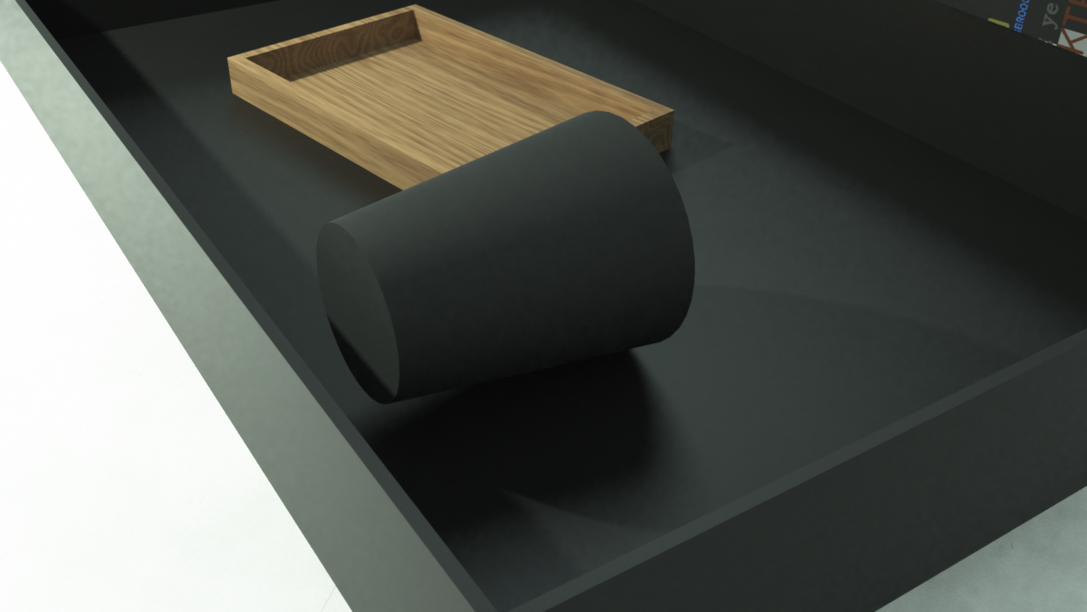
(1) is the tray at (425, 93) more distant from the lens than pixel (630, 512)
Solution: yes
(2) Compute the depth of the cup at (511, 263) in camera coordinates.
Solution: about 0.366 meters
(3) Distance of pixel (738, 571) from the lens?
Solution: about 0.281 meters
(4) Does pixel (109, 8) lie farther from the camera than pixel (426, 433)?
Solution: yes
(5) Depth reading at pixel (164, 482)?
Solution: about 0.381 meters
